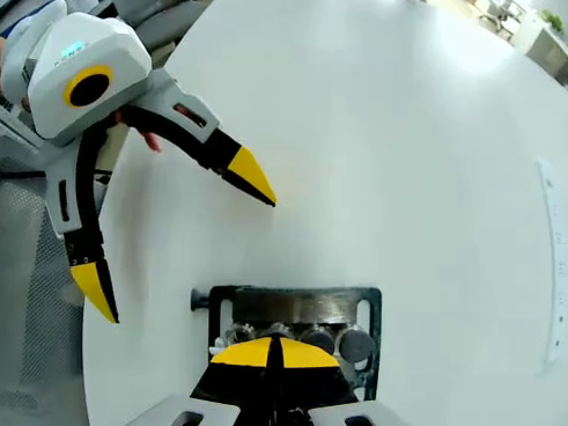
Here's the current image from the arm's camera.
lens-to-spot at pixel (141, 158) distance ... 237 mm.
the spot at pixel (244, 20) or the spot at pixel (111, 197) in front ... The spot at pixel (111, 197).
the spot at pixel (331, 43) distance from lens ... 281 mm.
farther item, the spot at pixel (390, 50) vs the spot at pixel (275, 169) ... The spot at pixel (390, 50).
